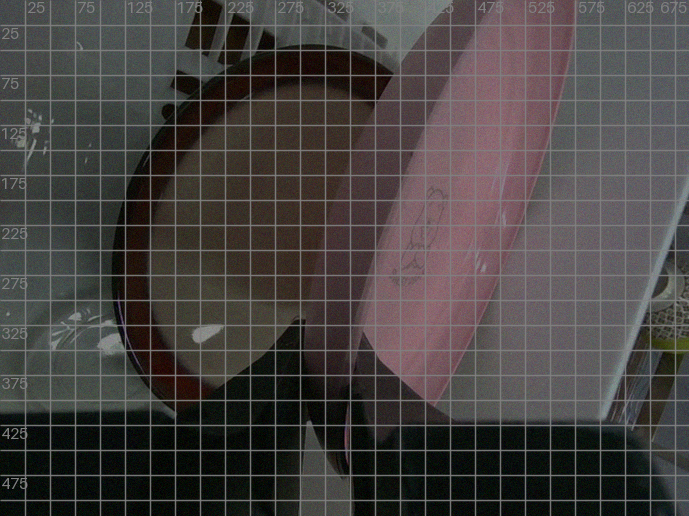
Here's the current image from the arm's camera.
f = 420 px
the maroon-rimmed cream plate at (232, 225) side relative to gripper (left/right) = left
